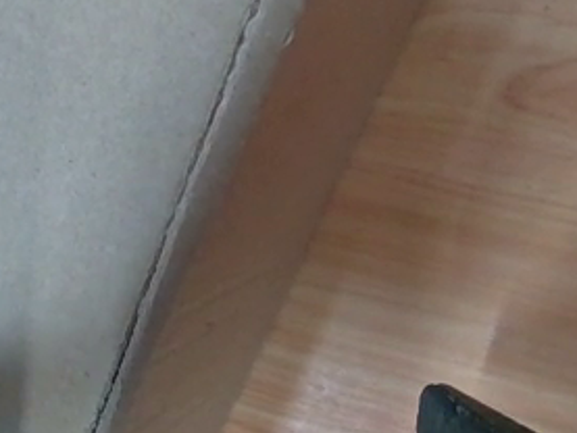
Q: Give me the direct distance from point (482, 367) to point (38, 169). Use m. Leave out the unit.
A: 0.097
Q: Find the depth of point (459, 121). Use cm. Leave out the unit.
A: 16.2
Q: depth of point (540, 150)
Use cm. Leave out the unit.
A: 15.8
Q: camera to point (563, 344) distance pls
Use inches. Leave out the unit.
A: 6.3
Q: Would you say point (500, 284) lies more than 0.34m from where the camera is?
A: no
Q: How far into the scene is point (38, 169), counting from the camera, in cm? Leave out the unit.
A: 12.4
